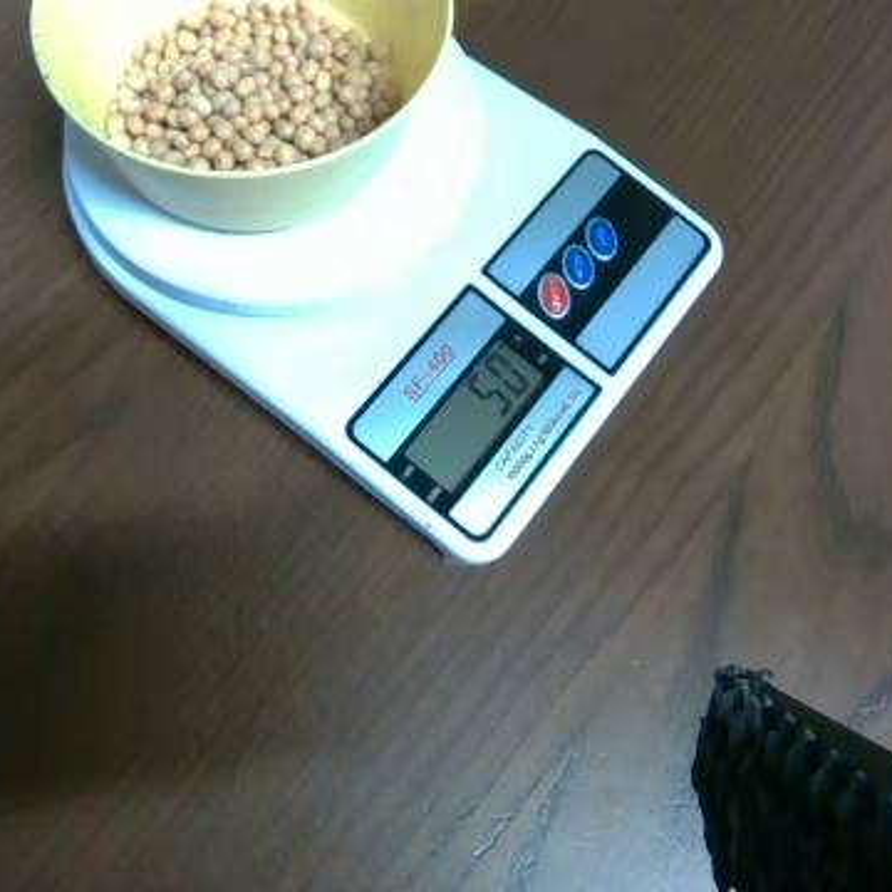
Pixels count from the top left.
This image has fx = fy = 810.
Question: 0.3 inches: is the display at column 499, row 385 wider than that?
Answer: yes

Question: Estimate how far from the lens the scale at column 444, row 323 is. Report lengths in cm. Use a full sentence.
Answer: Along the camera's viewing axis, the scale at column 444, row 323 is 26.0 centimetres out.

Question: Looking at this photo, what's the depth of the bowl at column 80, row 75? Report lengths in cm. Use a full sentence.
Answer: From the lens, the bowl at column 80, row 75 is about 23.8 centimetres away.

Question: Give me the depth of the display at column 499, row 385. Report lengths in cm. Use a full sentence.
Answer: The display at column 499, row 385 is at a depth of 25.6 centimetres.

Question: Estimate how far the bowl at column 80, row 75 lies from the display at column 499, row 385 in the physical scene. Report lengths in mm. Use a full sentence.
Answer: The display at column 499, row 385 and the bowl at column 80, row 75 sit about 158 millimetres from each other.

